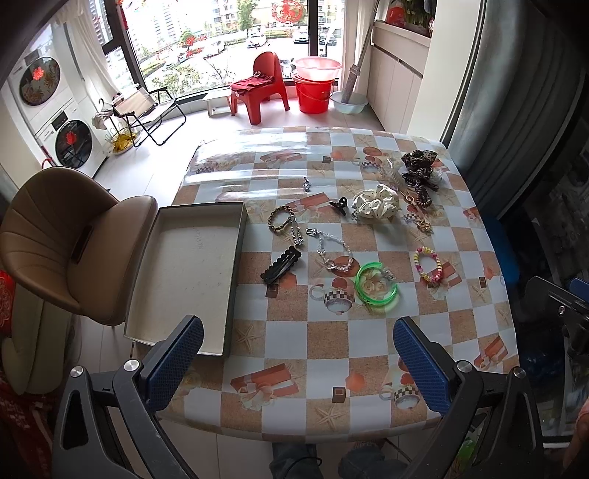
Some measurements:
Please tell me the depth of the red chair near 261,91 as seen from the camera.
141.3 cm
I wonder if the checkered table near 331,343 is further away from the camera than the cream scrunchie near 376,203.
No
Give me the difference in range between the leopard scrunchie near 420,161 and the empty grey box near 188,273, the first being farther.
7.6 cm
Tell me how far into the scene the black hair clip near 282,265 sits, measured from the camera.
39.9 cm
Looking at this photo, would you say pixel 450,217 is nearer to the camera than pixel 320,383?
No
If you measured from the camera, would pixel 216,270 or pixel 136,118 be closer?
Pixel 216,270
